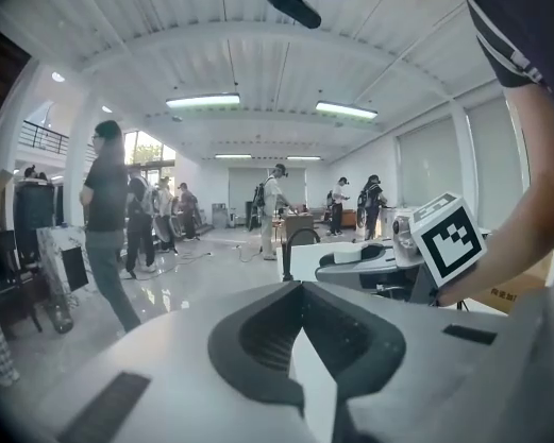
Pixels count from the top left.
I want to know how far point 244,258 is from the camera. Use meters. 3.14 m.
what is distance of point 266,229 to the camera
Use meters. 2.89 m.
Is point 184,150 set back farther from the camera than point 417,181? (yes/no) Yes.
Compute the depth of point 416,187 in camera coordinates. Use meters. 2.73 m.
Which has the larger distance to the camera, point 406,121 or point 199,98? Point 406,121.
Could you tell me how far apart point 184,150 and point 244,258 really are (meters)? 4.11 m.
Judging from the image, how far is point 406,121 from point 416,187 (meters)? 1.62 m.
